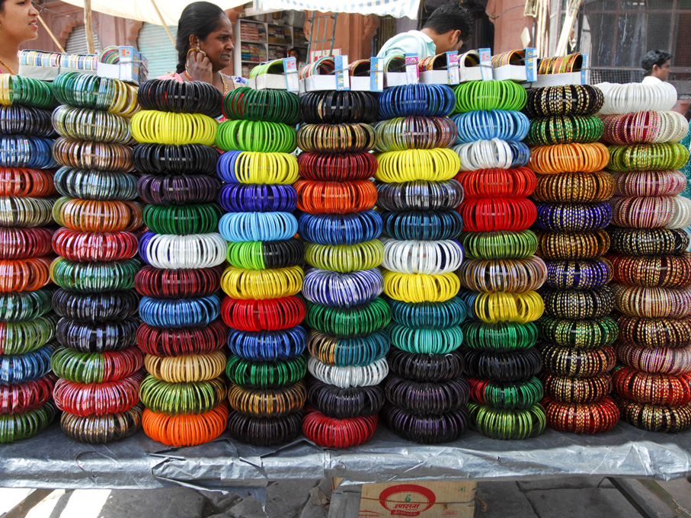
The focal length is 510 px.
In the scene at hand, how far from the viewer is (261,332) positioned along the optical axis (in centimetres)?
208

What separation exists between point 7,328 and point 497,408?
80.9 inches

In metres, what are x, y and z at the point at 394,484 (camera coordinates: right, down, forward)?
(0.21, 0.98, 2.23)

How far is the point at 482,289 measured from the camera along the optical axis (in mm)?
2150

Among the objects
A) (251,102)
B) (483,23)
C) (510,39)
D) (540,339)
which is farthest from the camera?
(483,23)

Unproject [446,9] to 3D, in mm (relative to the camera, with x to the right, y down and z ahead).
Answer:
(660, -1628, 3336)

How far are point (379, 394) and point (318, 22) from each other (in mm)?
5938

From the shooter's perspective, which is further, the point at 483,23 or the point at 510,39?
the point at 483,23

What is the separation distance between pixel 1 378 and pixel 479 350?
1.97 m

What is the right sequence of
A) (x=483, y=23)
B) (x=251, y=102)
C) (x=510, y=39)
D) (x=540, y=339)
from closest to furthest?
1. (x=251, y=102)
2. (x=540, y=339)
3. (x=510, y=39)
4. (x=483, y=23)

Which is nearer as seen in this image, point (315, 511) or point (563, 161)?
point (563, 161)

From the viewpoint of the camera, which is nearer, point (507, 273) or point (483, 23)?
point (507, 273)

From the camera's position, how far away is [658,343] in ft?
7.42

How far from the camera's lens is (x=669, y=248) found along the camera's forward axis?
2.22m

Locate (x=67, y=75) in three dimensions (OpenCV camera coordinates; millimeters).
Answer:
(-1042, -687, 1873)

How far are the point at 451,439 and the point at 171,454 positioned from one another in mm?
1160

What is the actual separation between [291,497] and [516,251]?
5.96ft

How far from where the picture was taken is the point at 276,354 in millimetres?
2065

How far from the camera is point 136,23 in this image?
6.62m

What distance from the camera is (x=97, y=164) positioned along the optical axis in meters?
1.92

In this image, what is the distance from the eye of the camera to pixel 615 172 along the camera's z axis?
2.33 m

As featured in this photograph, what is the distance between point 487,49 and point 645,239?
1062mm

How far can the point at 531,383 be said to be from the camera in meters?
2.21
